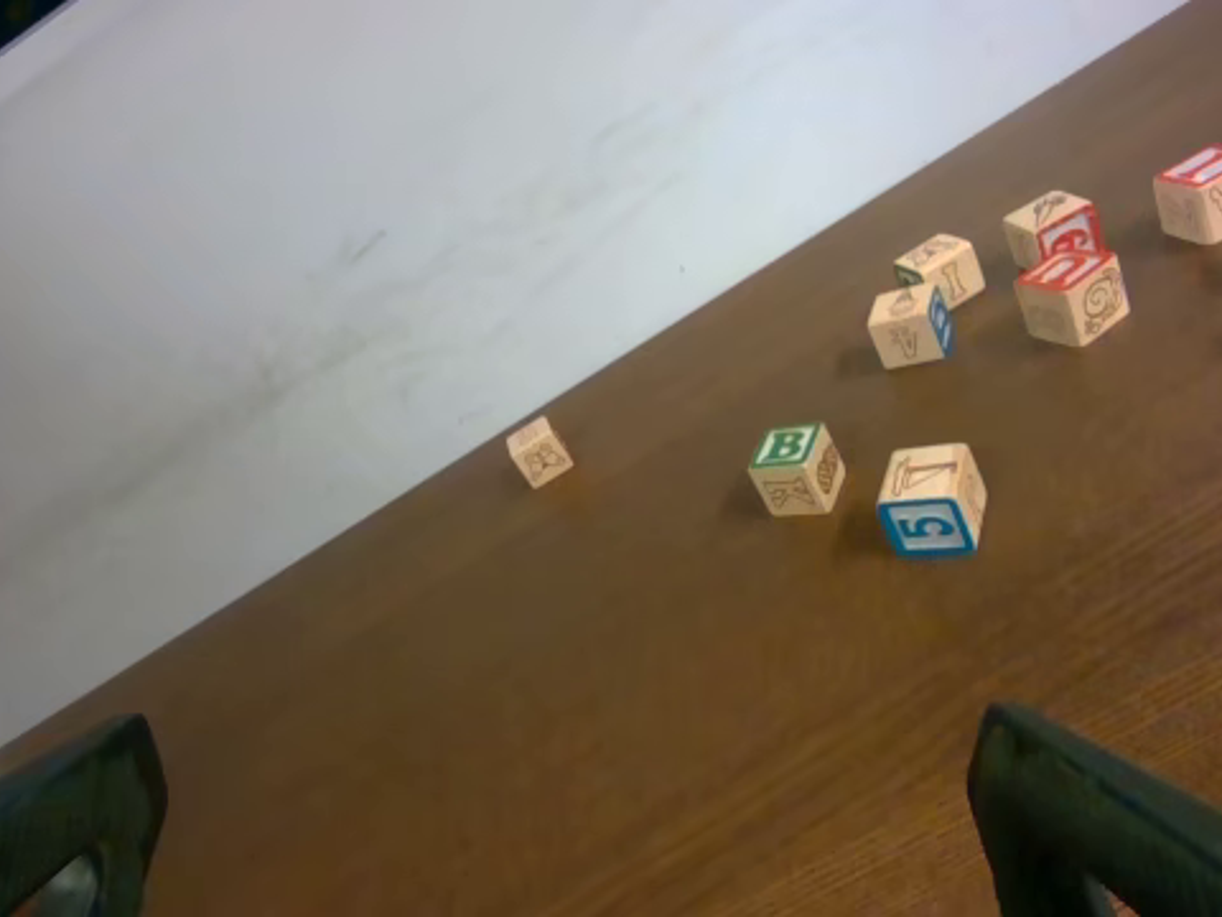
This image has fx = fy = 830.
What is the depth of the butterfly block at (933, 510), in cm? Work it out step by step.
True size ≈ 4.3 cm
Edges: (933, 447), (933, 556)
Size in the image = 556 - 447 = 109 px
Depth = focal length × true size / size in the image = 830 × 4.3 / 109 = 32.7 cm
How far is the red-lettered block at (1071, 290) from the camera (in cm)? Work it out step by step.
True size ≈ 4.2 cm
Edges: (1071, 253), (1071, 345)
Size in the image = 345 - 253 = 92 px
Depth = focal length × true size / size in the image = 830 × 4.2 / 92 = 37.9 cm
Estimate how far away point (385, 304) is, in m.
0.588
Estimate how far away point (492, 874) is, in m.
0.315
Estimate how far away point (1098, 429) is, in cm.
33.0
